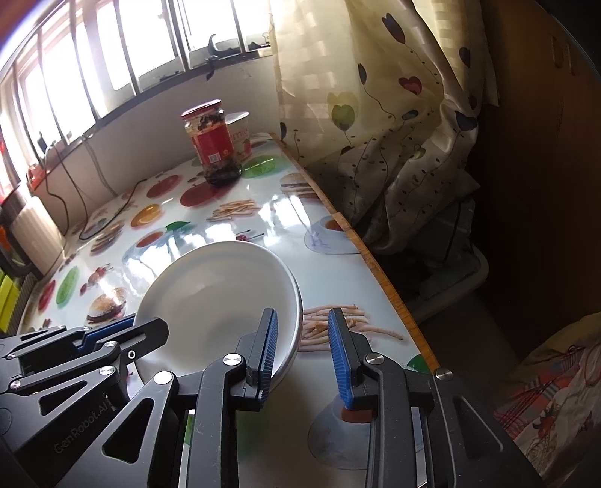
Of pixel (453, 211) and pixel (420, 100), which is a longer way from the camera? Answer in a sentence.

I'd go with pixel (453, 211).

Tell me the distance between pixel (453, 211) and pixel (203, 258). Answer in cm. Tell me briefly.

~55.9 cm

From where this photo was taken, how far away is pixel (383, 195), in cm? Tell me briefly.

Estimated at 41.7 cm.

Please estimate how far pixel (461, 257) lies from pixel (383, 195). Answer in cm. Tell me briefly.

Looks like 33.7 cm.

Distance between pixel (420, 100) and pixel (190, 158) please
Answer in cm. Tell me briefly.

Approximately 55.2 cm.

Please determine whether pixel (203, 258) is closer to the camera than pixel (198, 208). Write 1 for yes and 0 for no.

1

